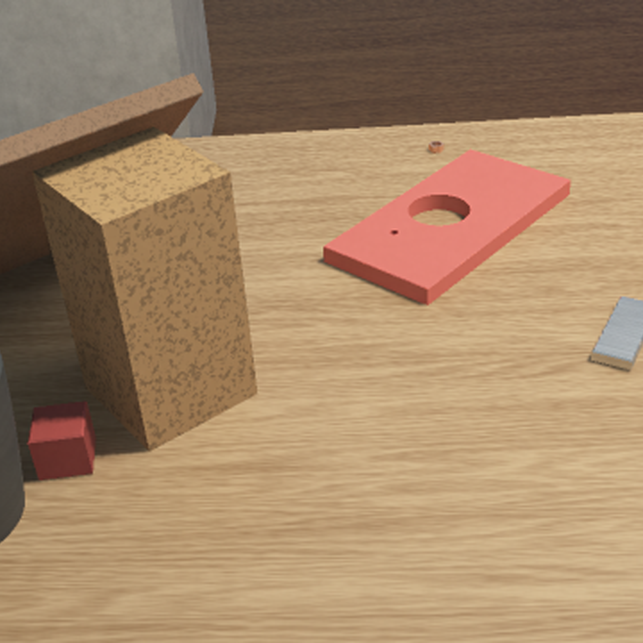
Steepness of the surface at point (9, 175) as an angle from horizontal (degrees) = 43
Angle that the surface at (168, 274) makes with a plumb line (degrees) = 0
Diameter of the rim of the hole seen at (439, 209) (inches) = 1.6
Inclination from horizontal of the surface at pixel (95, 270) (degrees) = 90
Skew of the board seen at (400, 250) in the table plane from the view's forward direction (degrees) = 43
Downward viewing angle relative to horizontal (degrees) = 36
